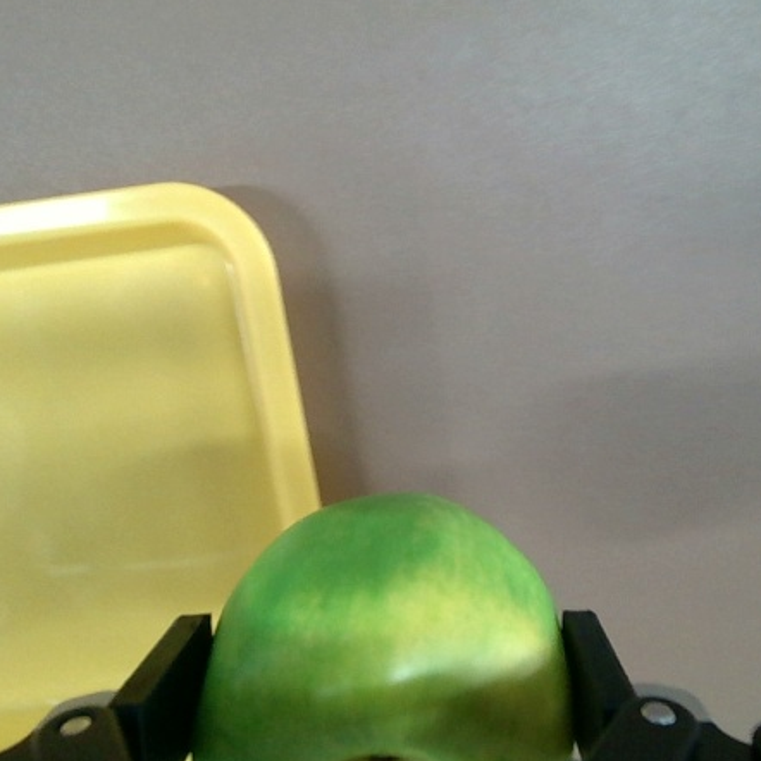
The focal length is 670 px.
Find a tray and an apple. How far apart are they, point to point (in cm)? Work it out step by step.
Tray: at (49, 419), depth ≈ 29.0 cm
Apple: at (386, 653), depth ≈ 11.9 cm
Difference across the image ≈ 16.3 cm
Depth difference = 29.0 - 11.9 = 17.1 cm
Straight-line distance = √(difference across the image² + depth difference²) = √(16.3² + 17.1²) = 23.6 cm
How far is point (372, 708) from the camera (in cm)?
11.6
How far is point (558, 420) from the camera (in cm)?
30.1
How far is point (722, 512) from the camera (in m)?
0.316
